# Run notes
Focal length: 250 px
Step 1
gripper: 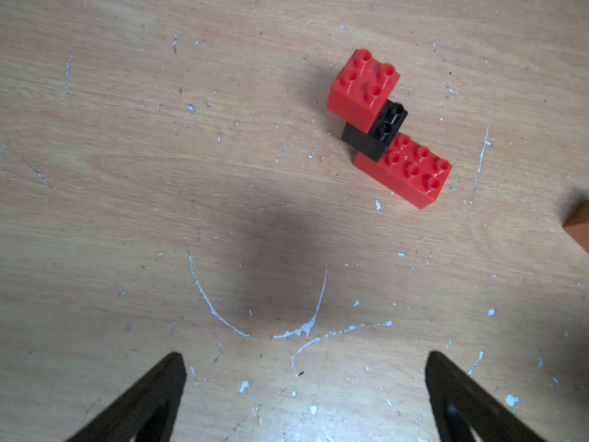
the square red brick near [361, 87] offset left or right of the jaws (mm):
37 right
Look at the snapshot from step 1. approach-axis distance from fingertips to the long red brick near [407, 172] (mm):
107
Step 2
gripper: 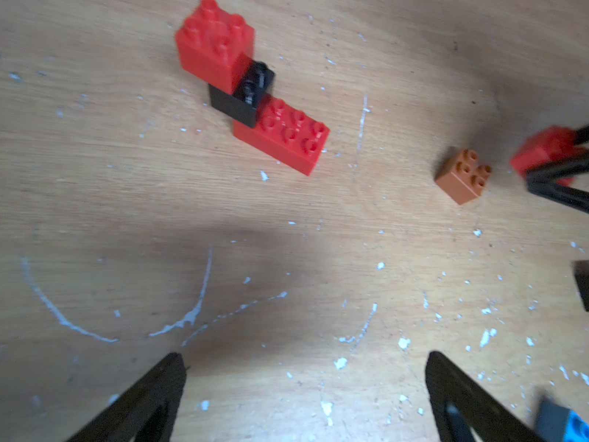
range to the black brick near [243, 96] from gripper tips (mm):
138
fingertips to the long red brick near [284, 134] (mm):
130
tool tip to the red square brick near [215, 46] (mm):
147
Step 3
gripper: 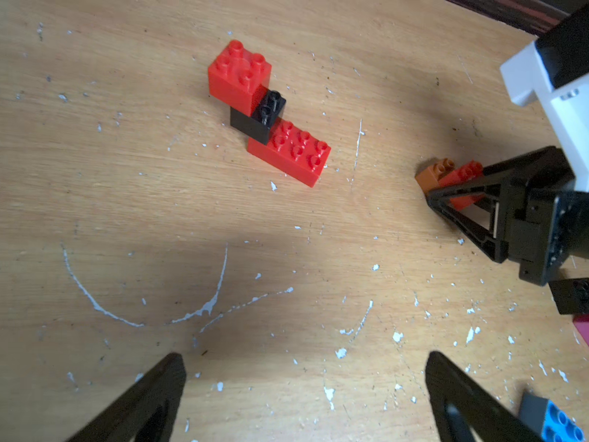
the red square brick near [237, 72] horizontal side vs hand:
left
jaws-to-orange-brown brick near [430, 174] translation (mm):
125 right, then 20 up, then 169 forward
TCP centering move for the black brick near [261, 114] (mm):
26 left, then 73 up
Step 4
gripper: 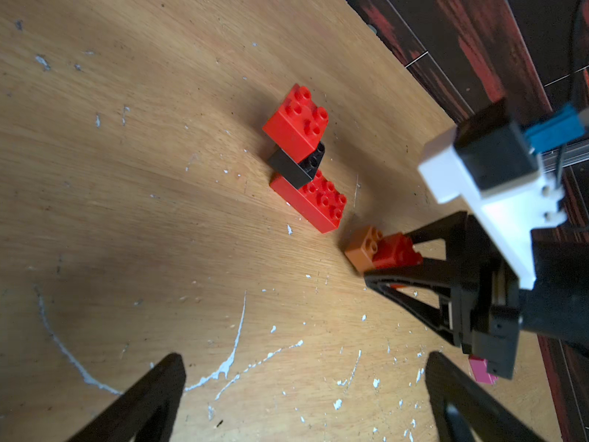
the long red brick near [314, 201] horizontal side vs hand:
right
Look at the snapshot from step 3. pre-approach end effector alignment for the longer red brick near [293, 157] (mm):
4 left, then 43 up
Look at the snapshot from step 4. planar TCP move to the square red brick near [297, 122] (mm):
1 left, then 71 up
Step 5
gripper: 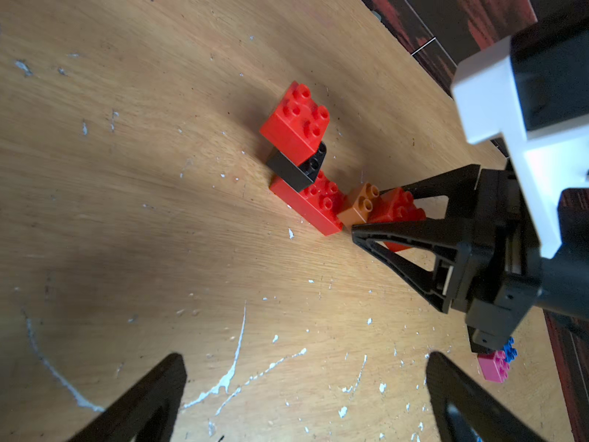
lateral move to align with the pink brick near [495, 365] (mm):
258 right
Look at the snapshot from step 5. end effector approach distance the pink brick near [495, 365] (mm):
150
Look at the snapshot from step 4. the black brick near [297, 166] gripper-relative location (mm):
1 left, then 44 up, then 107 forward
